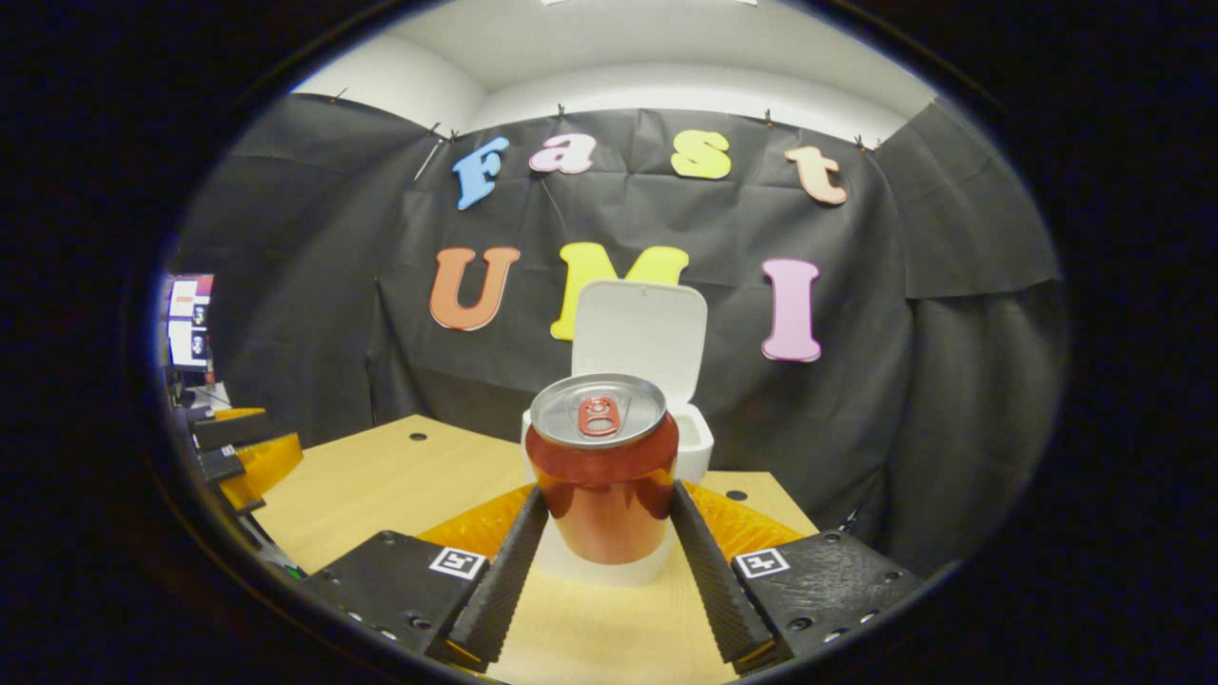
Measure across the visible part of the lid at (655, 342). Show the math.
Actual size ~ 19.0 cm
Edge pixels: (574, 331), (702, 349)
Size in pixels = sqrt((702 - 574)**2 + (349 - 331)**2) = 129 px
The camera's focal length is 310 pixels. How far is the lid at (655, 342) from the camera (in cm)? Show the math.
Distance from the camera = focal length * actual size / size in pixels = 310 * 19.0 / 129 = 45.7 cm
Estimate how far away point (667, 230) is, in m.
0.760
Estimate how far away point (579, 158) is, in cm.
80.9
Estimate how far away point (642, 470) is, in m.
0.102
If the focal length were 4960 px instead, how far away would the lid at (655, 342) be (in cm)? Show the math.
Distance from the camera = focal length * actual size / size in pixels = 4960 * 19.0 / 129 = 730.5 cm
